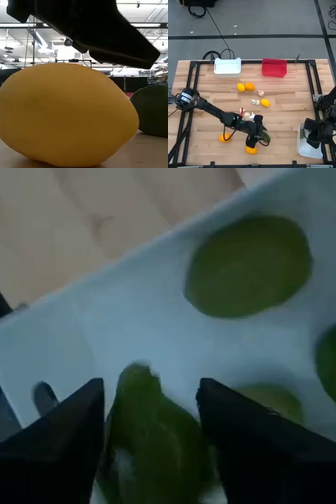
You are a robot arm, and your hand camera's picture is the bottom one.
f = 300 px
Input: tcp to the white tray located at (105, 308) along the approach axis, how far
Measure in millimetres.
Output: 115 millimetres
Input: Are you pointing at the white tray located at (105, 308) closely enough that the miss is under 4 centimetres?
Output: yep
